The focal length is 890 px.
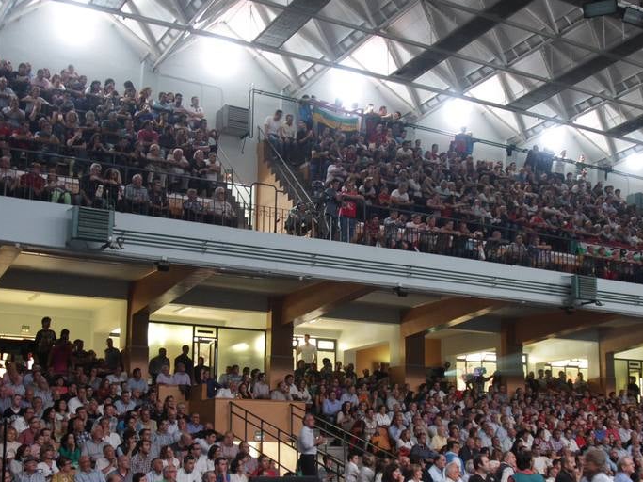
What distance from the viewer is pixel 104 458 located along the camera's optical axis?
12.7 metres

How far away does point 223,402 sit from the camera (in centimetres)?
1642

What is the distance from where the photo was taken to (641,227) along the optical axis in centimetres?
2590

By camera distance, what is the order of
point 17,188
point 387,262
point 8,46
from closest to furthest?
1. point 17,188
2. point 387,262
3. point 8,46

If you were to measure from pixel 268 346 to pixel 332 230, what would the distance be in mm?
3837

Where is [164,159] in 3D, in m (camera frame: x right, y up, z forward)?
(-2.80, 1.45, 16.51)

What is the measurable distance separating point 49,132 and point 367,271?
631cm

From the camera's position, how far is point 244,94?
2377 cm

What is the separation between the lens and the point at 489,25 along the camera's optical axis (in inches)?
854

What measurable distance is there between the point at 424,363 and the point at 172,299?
7460mm

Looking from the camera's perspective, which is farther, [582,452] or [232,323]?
[232,323]

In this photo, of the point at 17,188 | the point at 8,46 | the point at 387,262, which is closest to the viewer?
the point at 17,188

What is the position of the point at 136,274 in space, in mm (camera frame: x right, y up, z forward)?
(-3736, -695, 18520)

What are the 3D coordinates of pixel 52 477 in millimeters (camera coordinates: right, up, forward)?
(-3278, -2902, 11094)

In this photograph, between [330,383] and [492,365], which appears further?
[492,365]

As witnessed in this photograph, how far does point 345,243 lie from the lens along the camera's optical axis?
1751 cm

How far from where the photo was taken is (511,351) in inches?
929

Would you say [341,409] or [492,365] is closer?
[341,409]

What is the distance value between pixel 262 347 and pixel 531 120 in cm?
1236

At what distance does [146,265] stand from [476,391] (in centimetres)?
810

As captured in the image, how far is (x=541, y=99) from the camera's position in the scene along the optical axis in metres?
25.5

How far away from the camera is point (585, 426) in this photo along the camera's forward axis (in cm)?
1858

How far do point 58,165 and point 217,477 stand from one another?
249 inches
